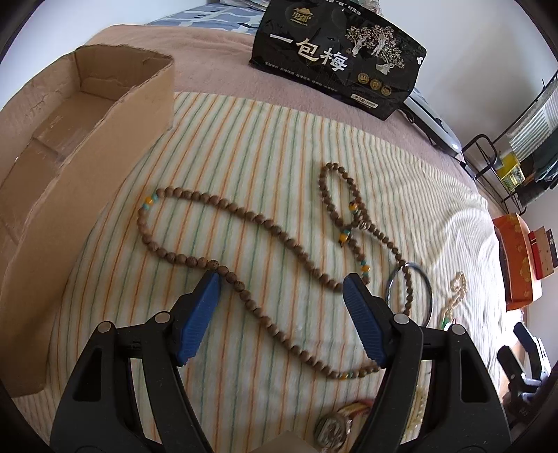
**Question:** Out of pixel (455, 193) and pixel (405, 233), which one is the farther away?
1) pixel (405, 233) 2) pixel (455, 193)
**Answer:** 2

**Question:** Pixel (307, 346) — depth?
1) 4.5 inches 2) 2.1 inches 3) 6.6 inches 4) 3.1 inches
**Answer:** 1

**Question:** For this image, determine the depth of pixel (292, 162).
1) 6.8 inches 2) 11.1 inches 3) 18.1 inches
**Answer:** 1

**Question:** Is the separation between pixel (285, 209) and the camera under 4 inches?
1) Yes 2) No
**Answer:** 2

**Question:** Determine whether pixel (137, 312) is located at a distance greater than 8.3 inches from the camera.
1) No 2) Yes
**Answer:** 1

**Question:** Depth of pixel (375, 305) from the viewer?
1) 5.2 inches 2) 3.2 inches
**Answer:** 2

